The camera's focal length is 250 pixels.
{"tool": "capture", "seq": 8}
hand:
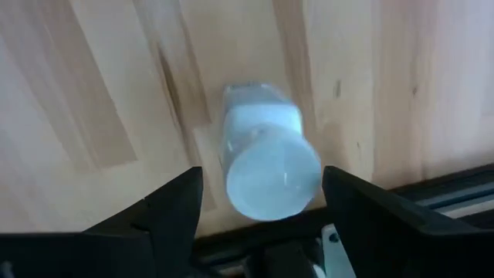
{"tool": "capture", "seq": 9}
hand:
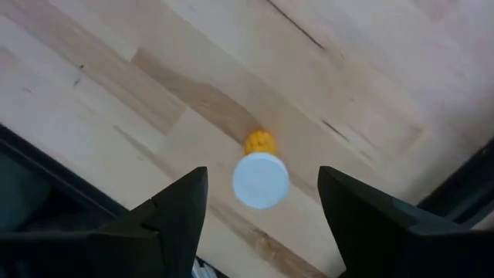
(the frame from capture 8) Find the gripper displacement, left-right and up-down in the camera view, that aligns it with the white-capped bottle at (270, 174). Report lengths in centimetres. The alignment correction needed for the white-capped bottle at (270, 174) in the end effector's frame is 0.2 centimetres left and 1.1 centimetres up.
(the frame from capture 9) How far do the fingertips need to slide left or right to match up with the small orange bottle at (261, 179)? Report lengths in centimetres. The horizontal offset in the image from the tool tip to the small orange bottle at (261, 179) is 0.3 centimetres left.
